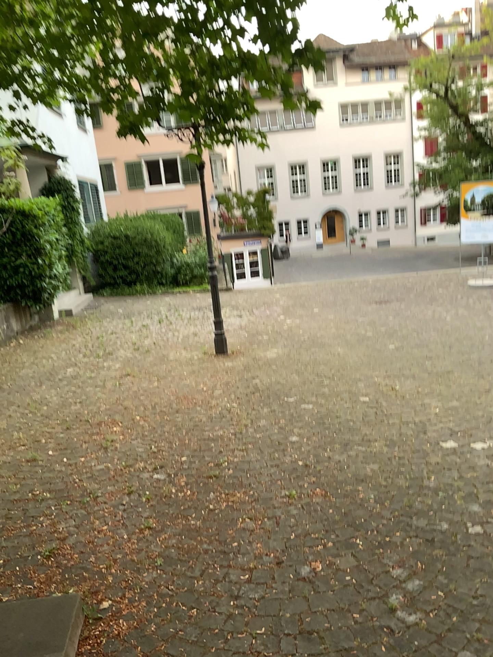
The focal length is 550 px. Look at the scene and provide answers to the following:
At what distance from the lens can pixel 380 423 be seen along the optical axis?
14.0ft

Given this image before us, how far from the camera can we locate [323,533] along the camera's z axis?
9.09 feet

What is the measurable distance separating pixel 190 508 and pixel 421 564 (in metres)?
1.32

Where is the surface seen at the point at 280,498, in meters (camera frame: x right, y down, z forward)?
(0.19, 1.00, 3.20)

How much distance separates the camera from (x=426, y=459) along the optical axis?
11.6 feet

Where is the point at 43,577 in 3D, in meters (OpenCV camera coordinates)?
(-0.98, 1.21, 2.64)

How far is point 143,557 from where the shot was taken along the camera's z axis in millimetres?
2713

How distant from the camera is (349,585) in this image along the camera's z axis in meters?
2.36

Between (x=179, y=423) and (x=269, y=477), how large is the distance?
1380 mm

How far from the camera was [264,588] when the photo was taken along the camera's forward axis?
239 cm

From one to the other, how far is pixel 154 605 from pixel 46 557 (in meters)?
0.78

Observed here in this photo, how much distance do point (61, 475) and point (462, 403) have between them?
126 inches

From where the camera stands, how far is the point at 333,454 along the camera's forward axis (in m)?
3.75

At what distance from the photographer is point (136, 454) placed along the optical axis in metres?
4.06

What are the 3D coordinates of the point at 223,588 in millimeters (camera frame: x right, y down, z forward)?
(-107, 1156, 2420)

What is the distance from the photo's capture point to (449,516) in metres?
2.82
